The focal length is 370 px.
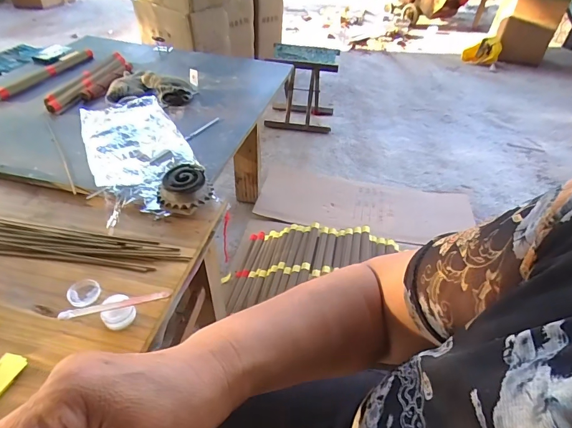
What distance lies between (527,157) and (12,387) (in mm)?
1848

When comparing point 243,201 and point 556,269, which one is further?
point 243,201

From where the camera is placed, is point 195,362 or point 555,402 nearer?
point 555,402

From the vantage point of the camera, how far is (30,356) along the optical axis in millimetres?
409

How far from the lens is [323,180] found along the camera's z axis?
1.369m

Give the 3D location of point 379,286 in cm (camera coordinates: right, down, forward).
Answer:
(7.8, 6.0, 30.3)

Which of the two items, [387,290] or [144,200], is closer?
[387,290]

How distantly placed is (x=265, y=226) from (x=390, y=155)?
0.684 meters

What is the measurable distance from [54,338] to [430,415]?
0.419 metres

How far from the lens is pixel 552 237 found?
19.4 cm

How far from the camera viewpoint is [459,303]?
0.237 meters

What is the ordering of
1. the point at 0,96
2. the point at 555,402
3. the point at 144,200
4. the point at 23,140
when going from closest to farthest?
the point at 555,402
the point at 144,200
the point at 23,140
the point at 0,96

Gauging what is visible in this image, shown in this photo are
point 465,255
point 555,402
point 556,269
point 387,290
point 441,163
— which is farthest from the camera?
point 441,163

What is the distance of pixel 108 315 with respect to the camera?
0.429 metres

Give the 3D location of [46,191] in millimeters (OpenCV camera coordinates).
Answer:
(-405, -38, 619)

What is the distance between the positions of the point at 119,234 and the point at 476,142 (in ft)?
5.265

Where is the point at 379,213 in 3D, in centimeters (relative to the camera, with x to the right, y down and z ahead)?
(31.5, -0.1, 122.8)

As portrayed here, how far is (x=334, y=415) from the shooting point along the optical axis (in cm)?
37.6

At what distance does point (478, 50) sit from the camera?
94.81 inches

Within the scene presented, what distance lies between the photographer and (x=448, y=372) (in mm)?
197

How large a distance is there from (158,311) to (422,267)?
33.5 centimetres

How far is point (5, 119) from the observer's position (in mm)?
791

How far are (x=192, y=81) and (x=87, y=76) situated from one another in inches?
10.01
